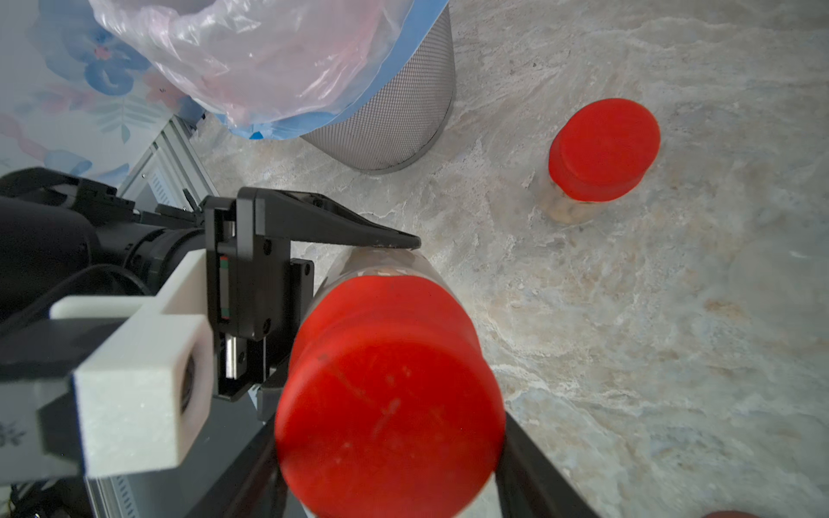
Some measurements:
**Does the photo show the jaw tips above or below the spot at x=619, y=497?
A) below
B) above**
B

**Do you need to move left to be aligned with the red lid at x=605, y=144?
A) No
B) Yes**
A

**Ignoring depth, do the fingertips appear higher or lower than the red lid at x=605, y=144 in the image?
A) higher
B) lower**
B

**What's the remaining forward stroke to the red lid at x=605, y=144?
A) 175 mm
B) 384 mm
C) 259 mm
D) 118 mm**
A

